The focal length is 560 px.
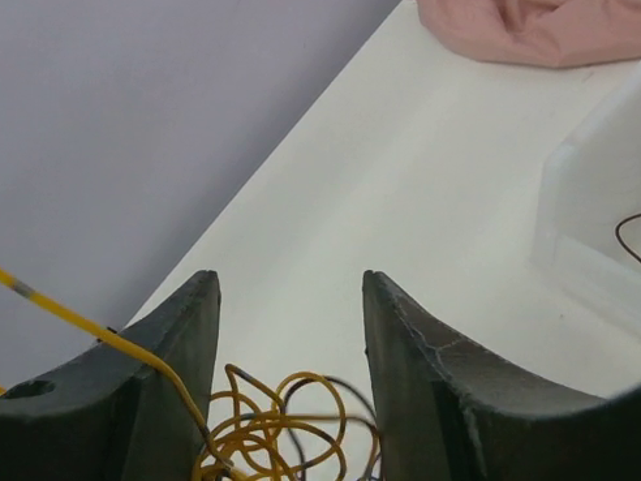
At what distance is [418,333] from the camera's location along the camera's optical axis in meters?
0.10

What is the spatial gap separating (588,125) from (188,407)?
267 mm

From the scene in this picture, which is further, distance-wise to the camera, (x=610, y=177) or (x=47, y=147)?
(x=47, y=147)

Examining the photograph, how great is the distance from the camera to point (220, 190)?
0.71 metres

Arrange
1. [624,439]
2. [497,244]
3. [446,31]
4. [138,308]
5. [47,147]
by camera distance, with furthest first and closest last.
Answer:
[138,308], [47,147], [446,31], [497,244], [624,439]

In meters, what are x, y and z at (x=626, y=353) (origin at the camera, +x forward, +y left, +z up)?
(0.299, -0.157, -0.058)

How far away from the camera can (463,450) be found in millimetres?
67

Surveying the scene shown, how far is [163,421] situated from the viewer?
9.0 cm

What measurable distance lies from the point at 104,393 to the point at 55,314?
0.66 m

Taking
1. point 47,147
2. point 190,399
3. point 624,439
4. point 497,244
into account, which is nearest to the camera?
point 624,439

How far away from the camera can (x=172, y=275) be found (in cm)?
66.9

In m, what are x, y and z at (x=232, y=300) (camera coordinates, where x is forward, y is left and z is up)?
(0.557, 0.088, -0.059)

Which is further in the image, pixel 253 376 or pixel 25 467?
pixel 253 376

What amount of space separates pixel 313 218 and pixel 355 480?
261 millimetres

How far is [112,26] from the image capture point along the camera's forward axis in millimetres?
594

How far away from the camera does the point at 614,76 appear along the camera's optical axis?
0.41 metres

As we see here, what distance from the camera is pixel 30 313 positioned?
2.126ft

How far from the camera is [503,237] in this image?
392mm

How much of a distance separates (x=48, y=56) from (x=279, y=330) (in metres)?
0.38

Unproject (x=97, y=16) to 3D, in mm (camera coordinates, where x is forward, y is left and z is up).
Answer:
(583, 240, 241)

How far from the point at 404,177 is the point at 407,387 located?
0.41 m

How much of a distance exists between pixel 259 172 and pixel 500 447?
0.64 m
